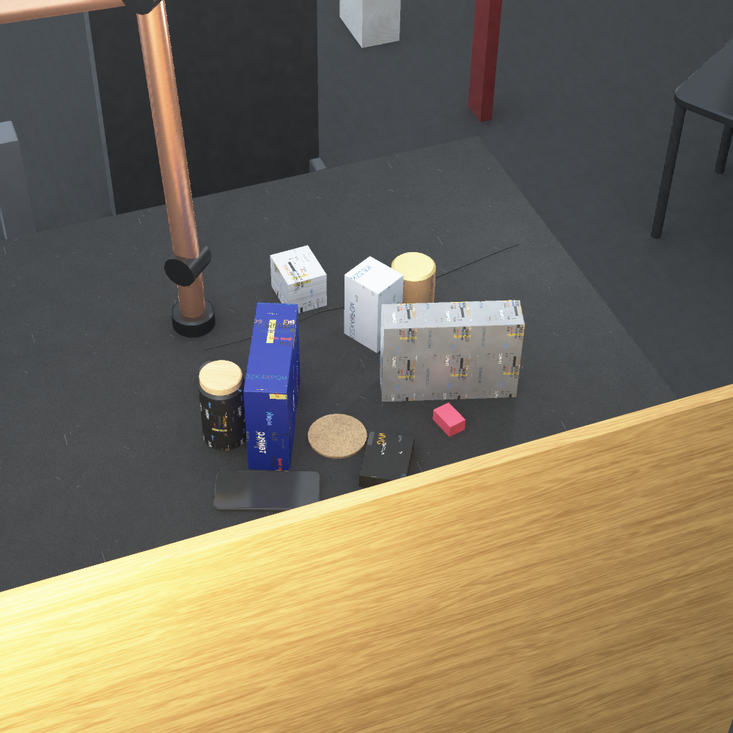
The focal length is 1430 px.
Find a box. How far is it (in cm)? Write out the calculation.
Pixel: (450, 350)
Endpoints: (380, 353), (521, 348)
Apparent span = √((521 − 380)² + (353 − 348)²) = 141 px
Real span ≈ 22.0 cm
Depth = focal length × real span ÷ apparent span = 1430 × 22.0 ÷ 141 = 223.1 cm
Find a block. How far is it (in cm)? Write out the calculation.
Pixel: (448, 419)
Endpoints: (438, 408), (460, 431)
Apparent span = √((460 − 438)² + (431 − 408)²) = 32 px
Real span ≈ 5.1 cm
Depth = focal length × real span ÷ apparent span = 1430 × 5.1 ÷ 32 = 227.9 cm
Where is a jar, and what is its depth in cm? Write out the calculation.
Pixel: (222, 404)
Endpoints: (200, 406), (243, 404)
Apparent span = √((243 − 200)² + (406 − 404)²) = 43 px
Real span ≈ 6.5 cm
Depth = focal length × real span ÷ apparent span = 1430 × 6.5 ÷ 43 = 216.2 cm
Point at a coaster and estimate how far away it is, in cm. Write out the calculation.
Pixel: (337, 436)
Endpoints: (308, 436), (366, 436)
Apparent span = 366 − 308 = 58 px
Real span ≈ 9.0 cm
Depth = focal length × real span ÷ apparent span = 1430 × 9.0 ÷ 58 = 221.9 cm
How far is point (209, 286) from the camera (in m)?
2.491
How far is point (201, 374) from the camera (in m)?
2.139
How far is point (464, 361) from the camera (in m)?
2.241
